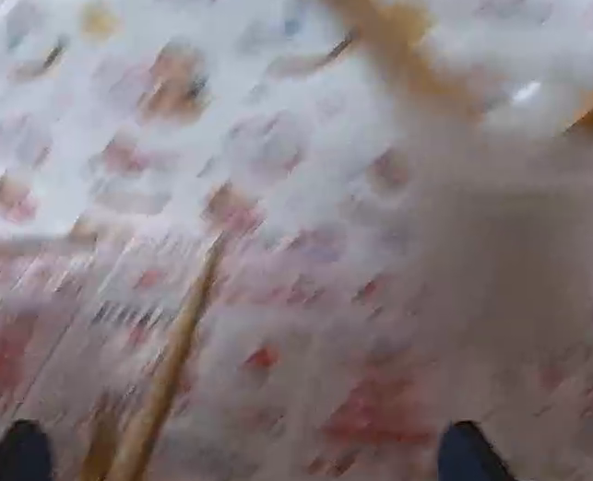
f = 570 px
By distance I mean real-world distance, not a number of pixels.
* **the point at (x=79, y=154) to the point at (x=409, y=275) straight line:** 17.7 centimeters.
* **the point at (x=10, y=352) z-depth:** 24.5 centimeters.
* **the point at (x=154, y=332) z distance from camera:** 24.8 centimeters.
